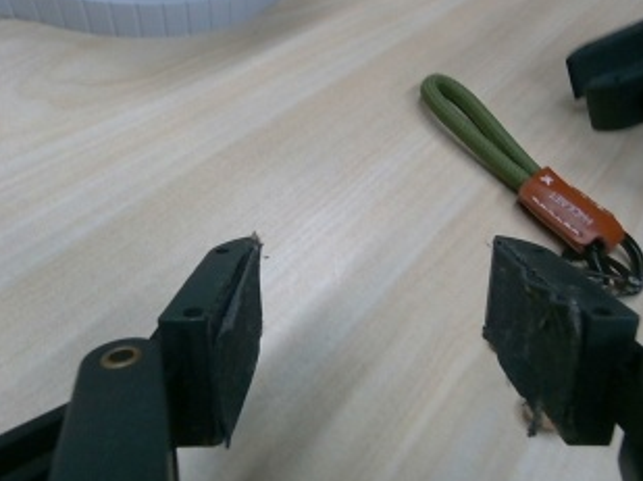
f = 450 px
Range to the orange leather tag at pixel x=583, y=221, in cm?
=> The camera sees the orange leather tag at pixel x=583, y=221 at a depth of 16.6 cm.
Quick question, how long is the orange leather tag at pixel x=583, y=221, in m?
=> Based on the photo, the length of the orange leather tag at pixel x=583, y=221 is estimated at 0.039 m.
